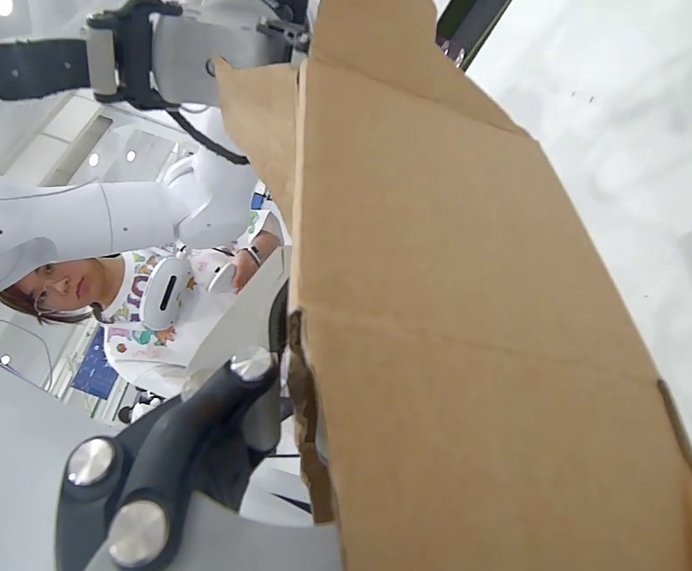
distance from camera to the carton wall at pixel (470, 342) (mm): 82
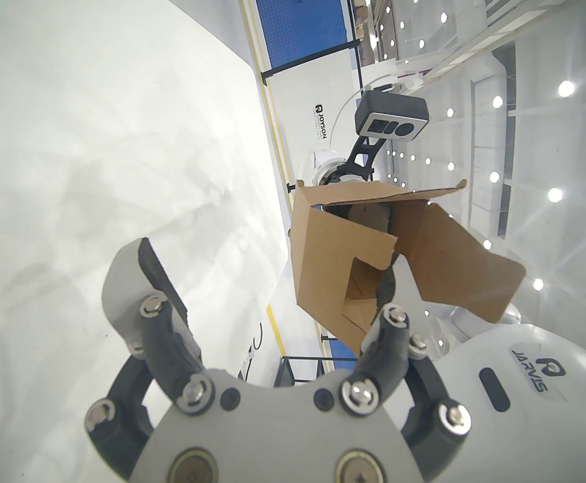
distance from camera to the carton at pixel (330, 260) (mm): 140
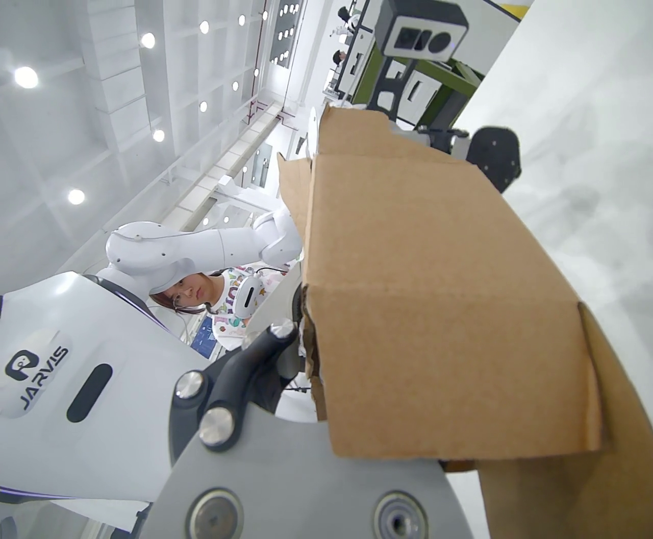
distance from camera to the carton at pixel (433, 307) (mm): 67
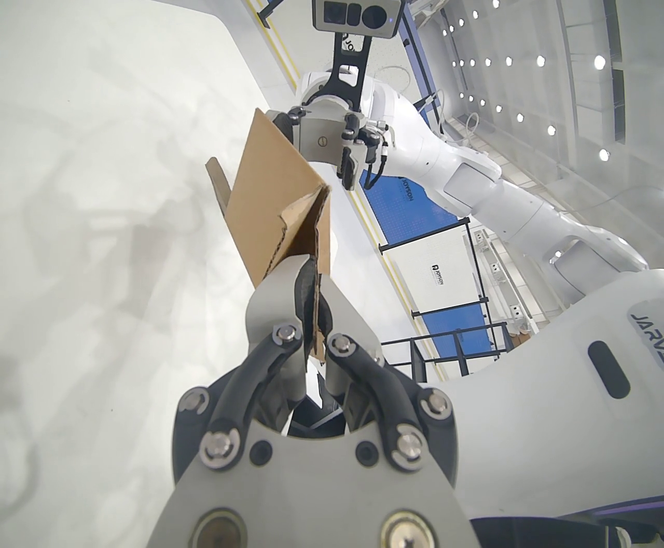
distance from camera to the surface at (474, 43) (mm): 4684
